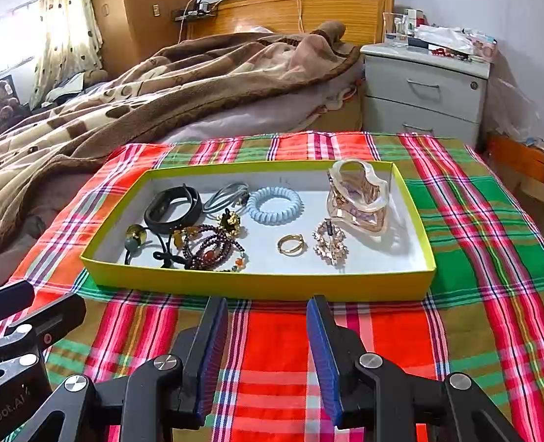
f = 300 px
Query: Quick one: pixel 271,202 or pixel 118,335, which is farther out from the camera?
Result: Pixel 271,202.
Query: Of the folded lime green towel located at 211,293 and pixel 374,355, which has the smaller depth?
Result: This image doesn't seem to have a folded lime green towel in it.
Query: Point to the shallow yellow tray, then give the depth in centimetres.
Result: 262,285, 20 centimetres
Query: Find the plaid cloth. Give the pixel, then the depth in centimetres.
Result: 488,243, 23 centimetres
